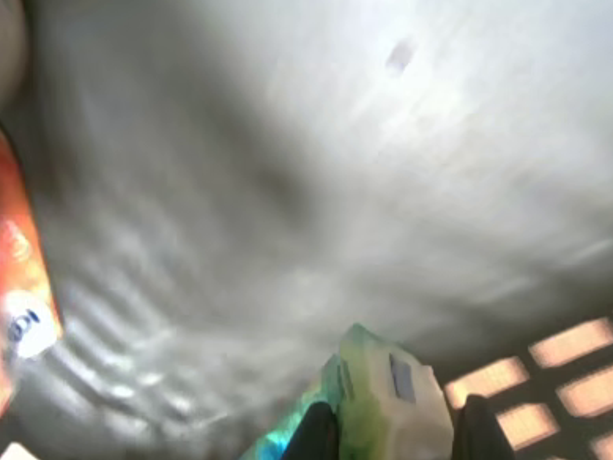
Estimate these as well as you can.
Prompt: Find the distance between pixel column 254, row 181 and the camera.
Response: 17.9 centimeters

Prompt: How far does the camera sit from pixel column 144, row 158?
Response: 17.6 centimeters

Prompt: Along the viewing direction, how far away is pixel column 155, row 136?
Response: 17.3 centimeters

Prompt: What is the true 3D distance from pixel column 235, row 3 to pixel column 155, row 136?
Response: 4.8 centimeters

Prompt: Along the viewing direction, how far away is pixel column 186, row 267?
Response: 19.2 centimeters

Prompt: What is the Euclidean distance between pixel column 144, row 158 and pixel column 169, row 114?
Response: 1.7 centimeters

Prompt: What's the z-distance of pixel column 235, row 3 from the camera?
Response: 15.7 centimeters

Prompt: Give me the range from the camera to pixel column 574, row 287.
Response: 19.4 centimeters

